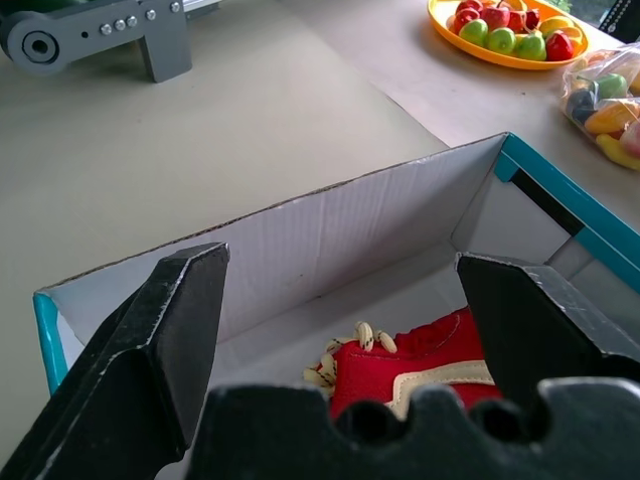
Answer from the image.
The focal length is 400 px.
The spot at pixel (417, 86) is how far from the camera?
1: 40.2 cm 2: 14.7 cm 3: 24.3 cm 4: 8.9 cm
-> 1
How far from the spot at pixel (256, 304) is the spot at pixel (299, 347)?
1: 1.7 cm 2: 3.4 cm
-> 2
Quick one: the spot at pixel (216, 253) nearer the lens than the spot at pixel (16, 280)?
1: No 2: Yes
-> 2
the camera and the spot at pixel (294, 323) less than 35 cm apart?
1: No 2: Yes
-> 2
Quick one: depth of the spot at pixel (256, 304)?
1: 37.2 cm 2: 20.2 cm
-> 2
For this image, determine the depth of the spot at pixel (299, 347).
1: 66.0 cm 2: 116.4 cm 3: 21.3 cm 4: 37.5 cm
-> 3
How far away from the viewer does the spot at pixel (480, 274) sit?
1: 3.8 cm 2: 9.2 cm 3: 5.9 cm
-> 2
